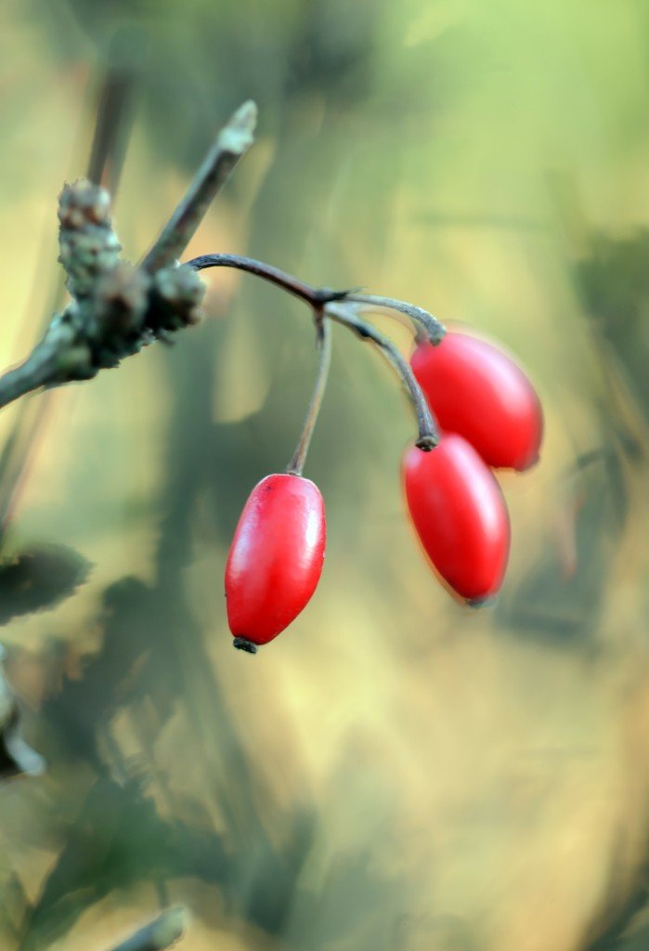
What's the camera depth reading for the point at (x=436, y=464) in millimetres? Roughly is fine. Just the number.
98
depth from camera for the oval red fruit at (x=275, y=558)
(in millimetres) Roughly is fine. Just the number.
89
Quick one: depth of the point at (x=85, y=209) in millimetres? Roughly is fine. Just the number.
70
